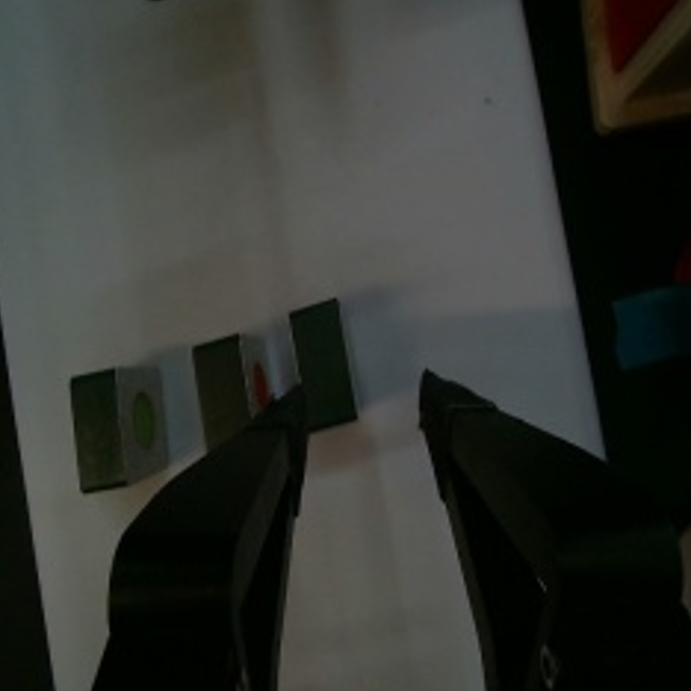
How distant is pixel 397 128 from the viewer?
223mm

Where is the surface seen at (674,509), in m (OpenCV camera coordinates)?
(0.149, 0.056, 0.207)

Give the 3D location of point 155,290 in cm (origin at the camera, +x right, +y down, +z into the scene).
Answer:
(-9.5, -2.0, 23.0)

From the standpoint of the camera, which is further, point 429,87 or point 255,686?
point 429,87

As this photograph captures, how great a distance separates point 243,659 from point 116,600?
2.2cm

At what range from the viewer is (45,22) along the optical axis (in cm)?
24.0

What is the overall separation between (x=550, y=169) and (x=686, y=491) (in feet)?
0.413

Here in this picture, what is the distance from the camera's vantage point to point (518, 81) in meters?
0.219

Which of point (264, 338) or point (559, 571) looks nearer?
point (559, 571)

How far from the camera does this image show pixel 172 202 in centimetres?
23.1

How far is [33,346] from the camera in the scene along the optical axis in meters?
0.234

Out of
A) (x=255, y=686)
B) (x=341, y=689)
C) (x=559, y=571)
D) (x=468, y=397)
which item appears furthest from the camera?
(x=341, y=689)

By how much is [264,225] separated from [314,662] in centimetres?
15.9

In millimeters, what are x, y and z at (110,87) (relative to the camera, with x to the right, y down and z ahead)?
(-121, -100, 236)

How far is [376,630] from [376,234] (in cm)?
14.0

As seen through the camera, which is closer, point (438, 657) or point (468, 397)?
point (468, 397)

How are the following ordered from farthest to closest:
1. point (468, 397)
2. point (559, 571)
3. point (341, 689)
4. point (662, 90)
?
point (341, 689) > point (662, 90) > point (468, 397) > point (559, 571)

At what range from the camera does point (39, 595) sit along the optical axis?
0.230m

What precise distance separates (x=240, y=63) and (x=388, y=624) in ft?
0.713

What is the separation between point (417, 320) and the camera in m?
0.219

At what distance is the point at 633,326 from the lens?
0.687 feet

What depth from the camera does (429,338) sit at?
21.9 cm

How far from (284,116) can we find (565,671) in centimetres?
20.9
